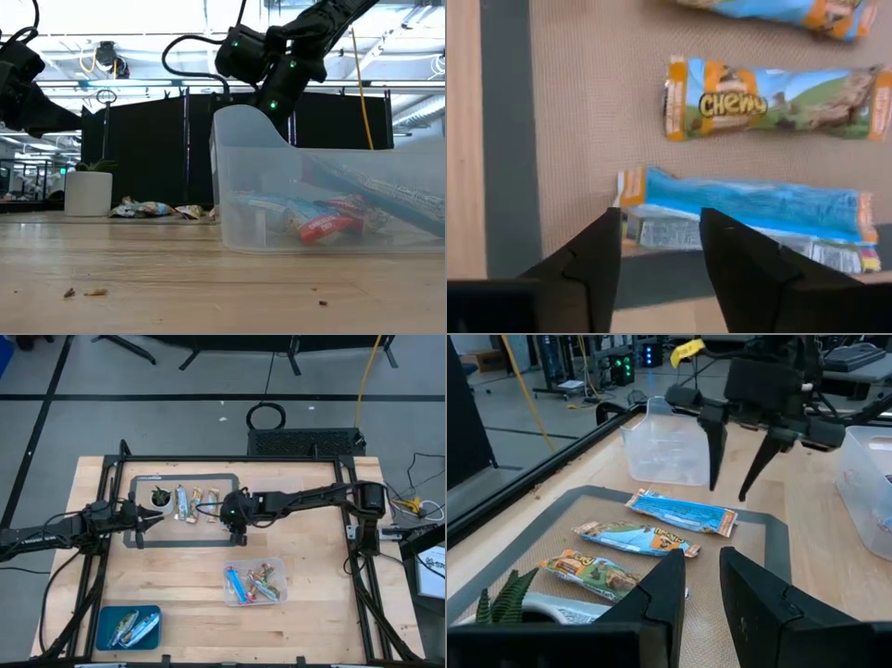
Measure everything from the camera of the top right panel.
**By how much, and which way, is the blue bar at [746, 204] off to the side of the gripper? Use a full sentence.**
The side offset from the fingertips to the blue bar at [746, 204] works out to 4.4 centimetres right.

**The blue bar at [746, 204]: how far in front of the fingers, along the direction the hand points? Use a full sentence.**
The forward offset of the blue bar at [746, 204] from the gripper's fingertips along the gripper's axis is 3.5 centimetres.

